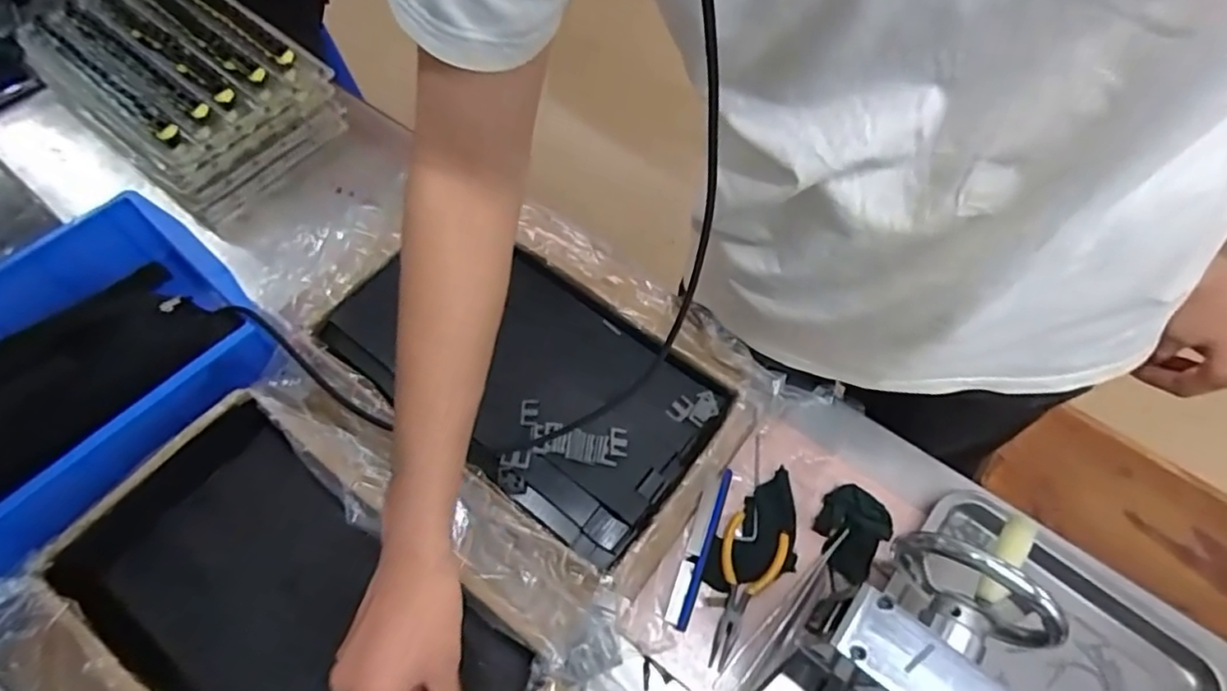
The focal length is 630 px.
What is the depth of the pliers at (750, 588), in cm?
54.1
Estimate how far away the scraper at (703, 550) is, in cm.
55.8
